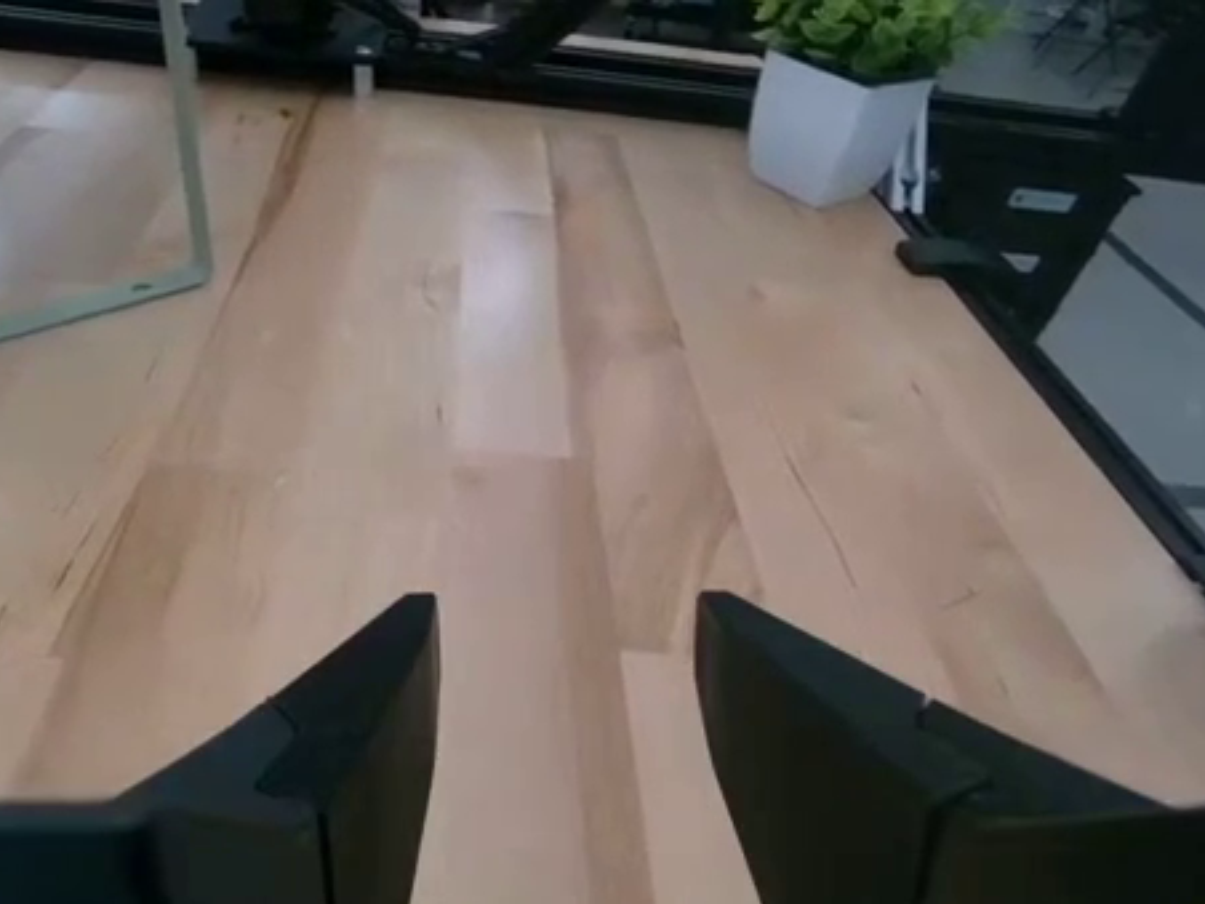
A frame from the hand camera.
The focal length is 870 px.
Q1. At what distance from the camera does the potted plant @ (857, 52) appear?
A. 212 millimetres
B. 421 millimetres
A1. B

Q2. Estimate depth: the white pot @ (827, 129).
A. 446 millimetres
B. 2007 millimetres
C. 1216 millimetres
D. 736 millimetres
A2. A

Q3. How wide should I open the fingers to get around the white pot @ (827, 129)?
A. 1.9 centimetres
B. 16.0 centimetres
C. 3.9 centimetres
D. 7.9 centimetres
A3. D

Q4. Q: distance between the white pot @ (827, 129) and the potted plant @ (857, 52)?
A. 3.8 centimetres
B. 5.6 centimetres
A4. A

